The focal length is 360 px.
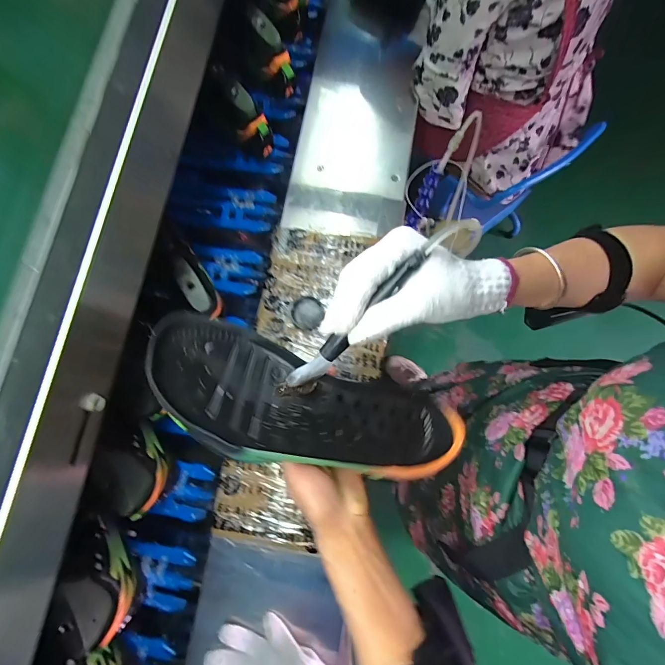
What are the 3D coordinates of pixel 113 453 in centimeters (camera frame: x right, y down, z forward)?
(-33.1, 18.2, 53.8)

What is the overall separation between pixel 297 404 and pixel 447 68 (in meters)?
0.736

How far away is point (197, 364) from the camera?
0.308 metres

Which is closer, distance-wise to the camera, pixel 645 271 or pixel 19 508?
pixel 645 271

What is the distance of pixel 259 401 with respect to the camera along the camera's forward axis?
322 millimetres

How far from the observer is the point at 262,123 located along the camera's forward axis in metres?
0.669

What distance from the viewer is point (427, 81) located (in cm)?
73.7

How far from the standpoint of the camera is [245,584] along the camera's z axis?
580mm

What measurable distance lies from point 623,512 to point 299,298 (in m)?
0.543

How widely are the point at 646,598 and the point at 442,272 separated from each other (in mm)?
215

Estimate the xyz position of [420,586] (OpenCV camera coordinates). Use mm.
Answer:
(86, 247, 346)

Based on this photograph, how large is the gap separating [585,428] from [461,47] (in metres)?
0.735

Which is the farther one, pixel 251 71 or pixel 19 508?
pixel 251 71

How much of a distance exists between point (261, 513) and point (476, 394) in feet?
1.306

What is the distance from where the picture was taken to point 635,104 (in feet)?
3.688

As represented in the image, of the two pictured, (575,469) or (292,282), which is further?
(292,282)

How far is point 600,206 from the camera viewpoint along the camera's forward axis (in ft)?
4.711

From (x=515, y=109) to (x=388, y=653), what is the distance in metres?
0.977

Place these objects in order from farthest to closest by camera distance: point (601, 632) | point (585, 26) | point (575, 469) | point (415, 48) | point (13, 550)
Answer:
point (415, 48) > point (585, 26) > point (13, 550) > point (575, 469) > point (601, 632)

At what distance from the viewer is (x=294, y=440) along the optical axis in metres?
0.316

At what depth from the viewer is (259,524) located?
0.590 meters

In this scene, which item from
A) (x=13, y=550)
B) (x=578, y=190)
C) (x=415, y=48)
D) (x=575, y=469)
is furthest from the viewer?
(x=578, y=190)

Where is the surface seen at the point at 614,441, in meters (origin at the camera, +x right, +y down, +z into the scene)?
(0.169, 0.066, 0.215)
